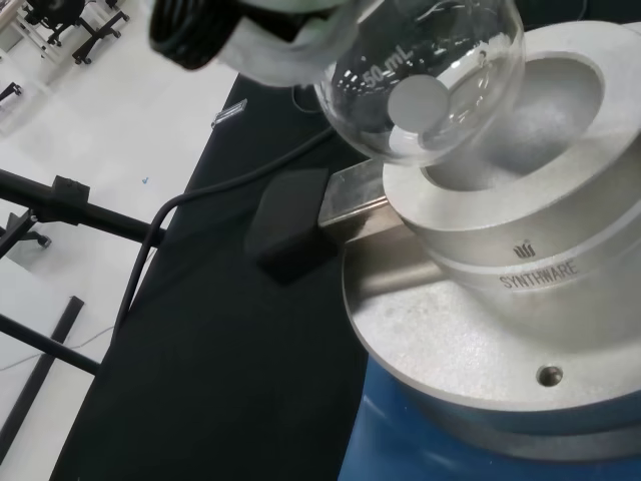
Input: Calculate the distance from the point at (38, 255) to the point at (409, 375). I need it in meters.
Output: roughly 3.456 meters
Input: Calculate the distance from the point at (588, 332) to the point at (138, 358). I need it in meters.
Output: roughly 0.359 meters
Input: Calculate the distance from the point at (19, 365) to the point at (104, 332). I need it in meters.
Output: roughly 0.373 meters
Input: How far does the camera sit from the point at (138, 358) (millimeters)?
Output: roughly 441 millimeters
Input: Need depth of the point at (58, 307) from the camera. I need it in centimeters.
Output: roughly 259.4 centimeters
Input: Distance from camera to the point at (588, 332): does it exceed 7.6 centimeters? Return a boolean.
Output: true
